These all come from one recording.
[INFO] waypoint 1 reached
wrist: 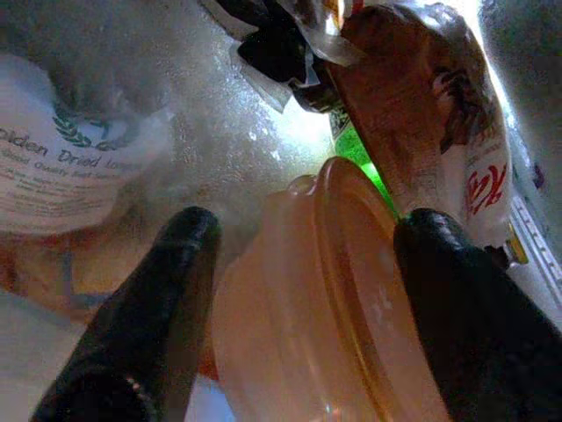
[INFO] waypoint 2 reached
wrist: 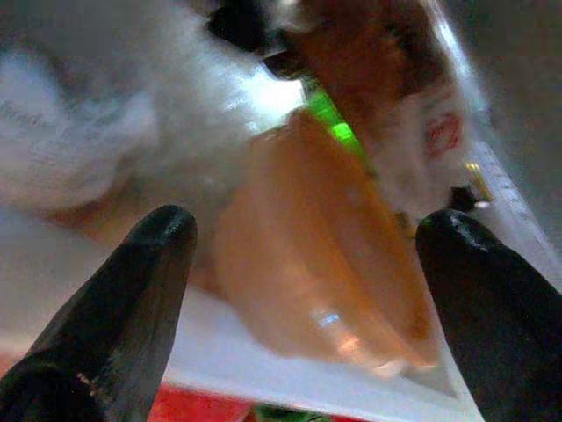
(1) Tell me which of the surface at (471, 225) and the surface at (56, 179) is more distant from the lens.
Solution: surface at (56, 179)
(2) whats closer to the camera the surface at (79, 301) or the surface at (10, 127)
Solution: surface at (79, 301)
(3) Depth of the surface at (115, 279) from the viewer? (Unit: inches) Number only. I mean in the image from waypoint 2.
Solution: 2.6
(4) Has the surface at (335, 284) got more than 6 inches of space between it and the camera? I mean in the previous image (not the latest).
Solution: no
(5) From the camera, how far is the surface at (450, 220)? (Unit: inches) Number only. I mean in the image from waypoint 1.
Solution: 3.6
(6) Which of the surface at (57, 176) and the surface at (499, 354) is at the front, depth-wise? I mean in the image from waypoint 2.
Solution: surface at (499, 354)
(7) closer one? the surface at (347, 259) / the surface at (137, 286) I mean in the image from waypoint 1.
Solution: surface at (137, 286)
